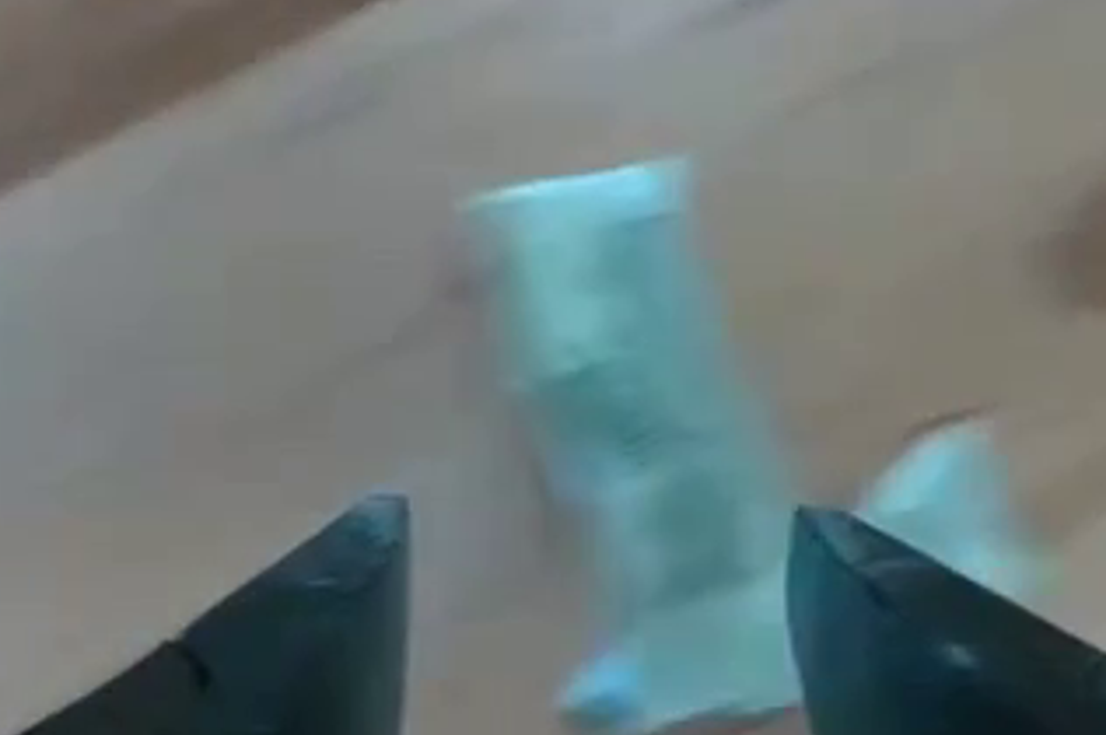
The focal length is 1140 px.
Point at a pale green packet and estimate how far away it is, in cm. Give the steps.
Pixel: (656, 442)
Edges: (597, 174), (697, 714)
Span in the image = sqrt((697 - 597)**2 + (714 - 174)**2) = 549 px
Actual span ~ 6.9 cm
Depth = focal length * actual span / span in the image = 1140 * 6.9 / 549 = 14.3 cm
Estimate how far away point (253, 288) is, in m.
0.122
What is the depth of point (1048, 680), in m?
0.072
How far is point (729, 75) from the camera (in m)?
0.129
